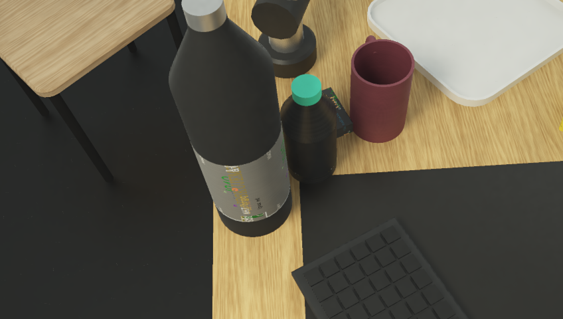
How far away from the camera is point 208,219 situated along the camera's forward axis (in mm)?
1720

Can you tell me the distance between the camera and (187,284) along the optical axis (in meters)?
1.618

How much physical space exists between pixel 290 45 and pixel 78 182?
1.282m

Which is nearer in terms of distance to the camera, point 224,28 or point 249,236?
point 224,28

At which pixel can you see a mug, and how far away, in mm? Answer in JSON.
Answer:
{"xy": [380, 102], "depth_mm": 641}

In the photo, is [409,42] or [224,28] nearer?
[224,28]

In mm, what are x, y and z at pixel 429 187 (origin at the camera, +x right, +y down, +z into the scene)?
(170, 32, 670)

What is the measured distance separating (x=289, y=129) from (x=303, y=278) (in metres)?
0.156

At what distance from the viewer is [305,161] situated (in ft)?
2.110

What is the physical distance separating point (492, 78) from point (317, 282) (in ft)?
1.170

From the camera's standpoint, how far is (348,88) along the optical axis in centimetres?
75.8

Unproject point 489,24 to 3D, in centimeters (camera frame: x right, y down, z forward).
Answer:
(28.3, -18.3, 79.1)

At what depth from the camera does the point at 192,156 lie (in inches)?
72.55

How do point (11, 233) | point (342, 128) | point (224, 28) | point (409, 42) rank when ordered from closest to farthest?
point (224, 28)
point (342, 128)
point (409, 42)
point (11, 233)

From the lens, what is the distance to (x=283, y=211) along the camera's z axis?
0.641 metres

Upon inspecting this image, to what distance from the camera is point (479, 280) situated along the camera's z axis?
60.7 centimetres

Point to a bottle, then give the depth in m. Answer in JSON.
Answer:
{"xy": [309, 131], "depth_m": 0.597}

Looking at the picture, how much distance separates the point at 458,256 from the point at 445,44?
303 mm

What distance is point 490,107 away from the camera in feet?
2.372
